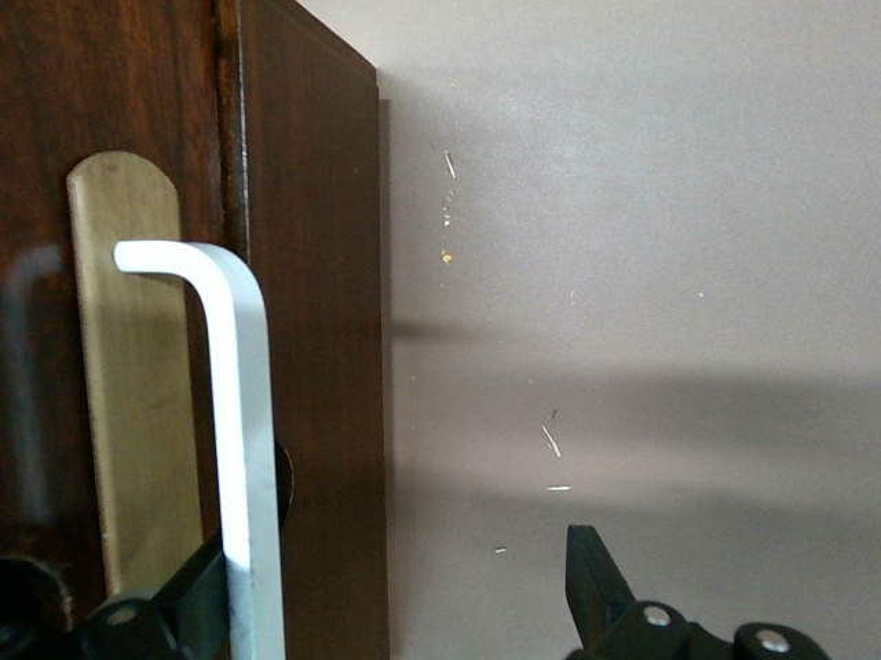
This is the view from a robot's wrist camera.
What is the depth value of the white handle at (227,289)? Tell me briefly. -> From the viewpoint of this photo, the white handle at (227,289) is 119 mm away.
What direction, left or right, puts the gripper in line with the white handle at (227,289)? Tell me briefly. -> Relative to my fingers, the white handle at (227,289) is on my left.
